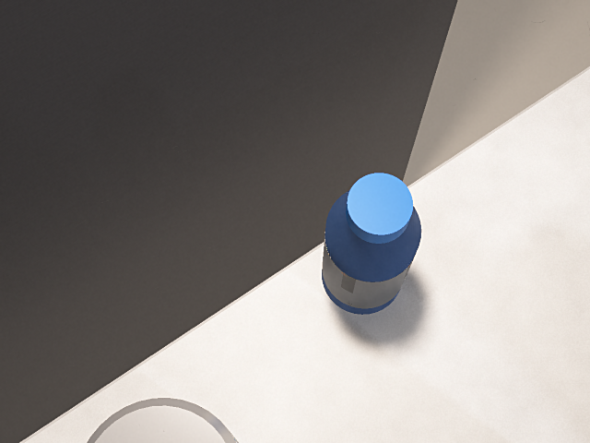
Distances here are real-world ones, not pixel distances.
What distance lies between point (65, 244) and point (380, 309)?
0.300m

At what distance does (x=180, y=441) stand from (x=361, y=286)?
0.125m

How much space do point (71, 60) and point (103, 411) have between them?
19.8 cm

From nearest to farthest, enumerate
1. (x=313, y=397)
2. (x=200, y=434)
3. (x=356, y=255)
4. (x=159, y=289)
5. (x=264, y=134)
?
(x=200, y=434), (x=356, y=255), (x=313, y=397), (x=264, y=134), (x=159, y=289)

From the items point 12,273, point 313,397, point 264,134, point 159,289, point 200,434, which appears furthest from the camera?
point 159,289

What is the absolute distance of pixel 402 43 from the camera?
76.3 centimetres

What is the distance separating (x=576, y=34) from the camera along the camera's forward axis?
1.382 meters

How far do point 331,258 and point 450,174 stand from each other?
129mm

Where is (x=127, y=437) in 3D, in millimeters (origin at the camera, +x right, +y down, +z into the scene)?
(-72, 92, 372)

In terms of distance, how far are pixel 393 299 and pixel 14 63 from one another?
24.5 centimetres

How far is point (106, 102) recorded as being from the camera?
549mm

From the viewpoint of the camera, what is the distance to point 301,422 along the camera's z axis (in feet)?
1.580

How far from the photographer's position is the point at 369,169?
102.1 cm

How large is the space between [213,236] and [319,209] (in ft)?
0.616

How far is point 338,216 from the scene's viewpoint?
1.371ft

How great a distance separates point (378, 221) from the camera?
391 mm

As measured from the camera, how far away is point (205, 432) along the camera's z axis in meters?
0.373

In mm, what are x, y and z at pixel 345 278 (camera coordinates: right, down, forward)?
(26, 29, 441)

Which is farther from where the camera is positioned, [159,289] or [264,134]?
[159,289]

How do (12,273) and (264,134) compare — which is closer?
(12,273)

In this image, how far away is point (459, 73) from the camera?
1.361 metres

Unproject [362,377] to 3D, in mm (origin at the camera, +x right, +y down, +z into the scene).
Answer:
(38, 88, 489)

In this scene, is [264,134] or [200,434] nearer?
[200,434]
